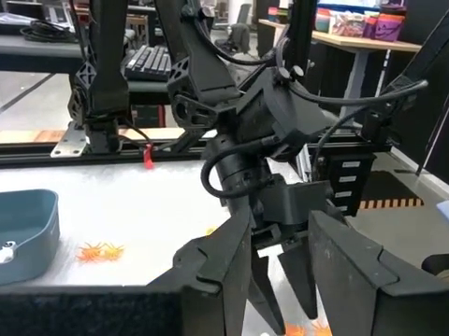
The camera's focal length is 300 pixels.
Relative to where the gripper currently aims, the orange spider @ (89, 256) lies 20.8 centimeters to the left and 16.4 centimeters down.
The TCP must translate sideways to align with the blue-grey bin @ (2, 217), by 31.8 centimeters to the left.
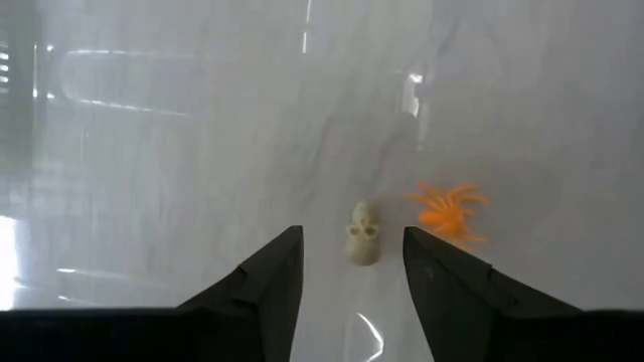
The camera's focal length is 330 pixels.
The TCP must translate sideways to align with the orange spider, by 3.8 centimeters to the right.
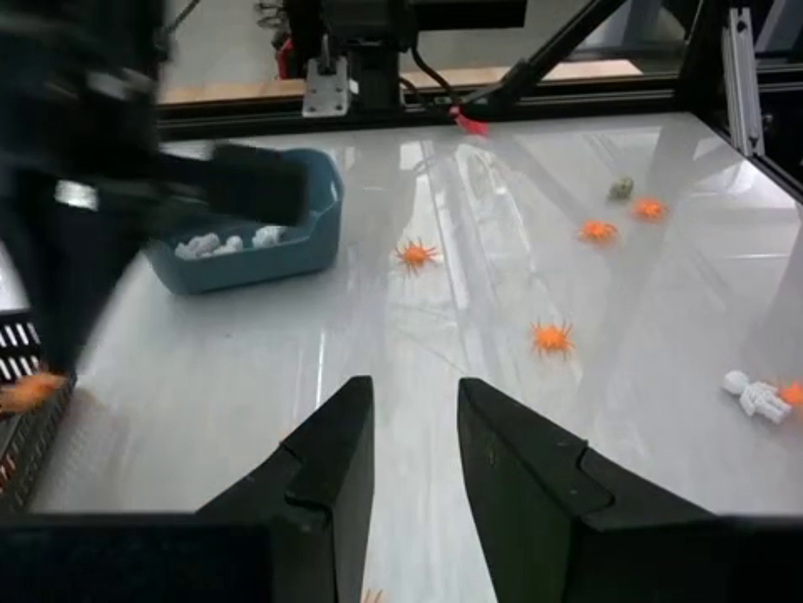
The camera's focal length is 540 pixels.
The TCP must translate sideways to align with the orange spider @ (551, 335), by 11.0 centimeters to the right.
